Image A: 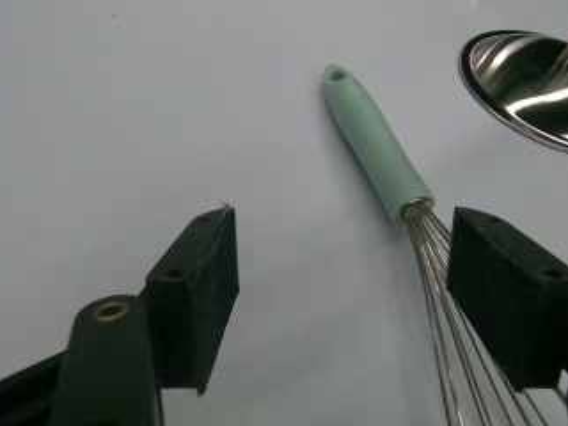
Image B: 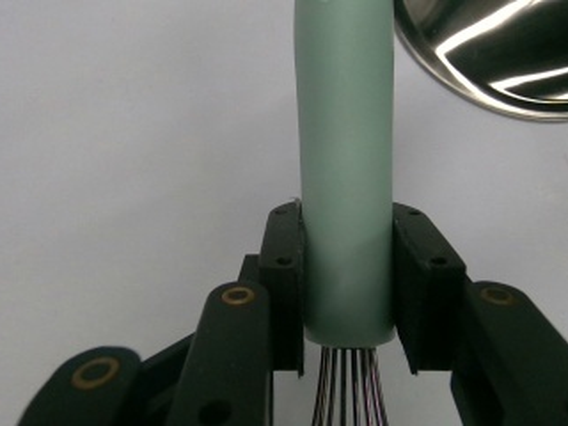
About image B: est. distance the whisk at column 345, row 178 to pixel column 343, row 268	2.1 cm
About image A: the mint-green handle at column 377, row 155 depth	19.6 cm
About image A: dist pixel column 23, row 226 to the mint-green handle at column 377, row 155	17.2 cm
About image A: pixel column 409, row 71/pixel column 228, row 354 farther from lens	Pixel column 409, row 71
